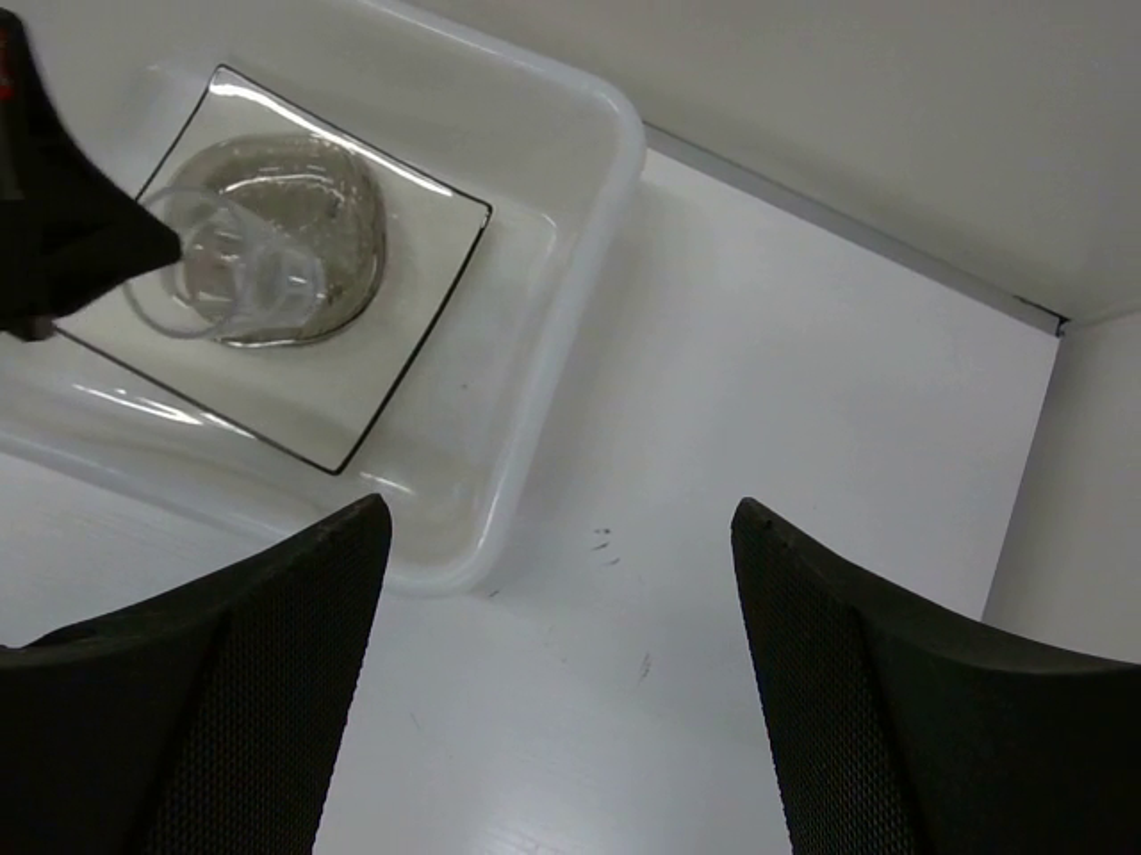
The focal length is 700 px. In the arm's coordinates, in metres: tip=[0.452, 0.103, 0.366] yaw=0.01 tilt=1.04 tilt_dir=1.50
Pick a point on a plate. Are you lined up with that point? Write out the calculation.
Plate: pixel (384, 357)
Spot straight below the gripper: (512, 531)
Error right in the image ≈ -0.090 m
Error up in the image ≈ 0.117 m
Image right, in the arm's axes = (cos(yaw), sin(yaw)) = (cos(0.01), sin(0.01)) = (1.000, 0.010)
Image up, in the arm's axes = (-sin(yaw), cos(yaw)) = (-0.010, 1.000)
Move = error right × image right + error up × image up = -0.090 × (1.000, 0.010) + 0.117 × (-0.010, 1.000) = (-0.091, 0.116) m
Goal = tip + move = (0.452, 0.103) + (-0.091, 0.116) = (0.361, 0.219) m
Distance to move = √((-0.091)² + 0.116²) = 0.147 m
Lined up (within 0.02 m)? 0.147 ≥ 0.02, so no
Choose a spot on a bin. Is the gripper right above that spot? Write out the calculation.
Bin: pixel (589, 232)
Spot straight below the gripper: (512, 531)
Error right in the image ≈ 0.036 m
Error up in the image ≈ 0.165 m
Image right, in the arm's axes = (cos(yaw), sin(yaw)) = (cos(0.01), sin(0.01)) = (1.000, 0.010)
Image up, in the arm's axes = (-sin(yaw), cos(yaw)) = (-0.010, 1.000)
Move = error right × image right + error up × image up = 0.036 × (1.000, 0.010) + 0.165 × (-0.010, 1.000) = (0.034, 0.165) m
Goal = tip + move = (0.452, 0.103) + (0.034, 0.165) = (0.486, 0.268) m
Distance to move = √(0.034² + 0.165²) = 0.168 m
Lined up (within 0.02 m)? 0.168 ≥ 0.02, so no
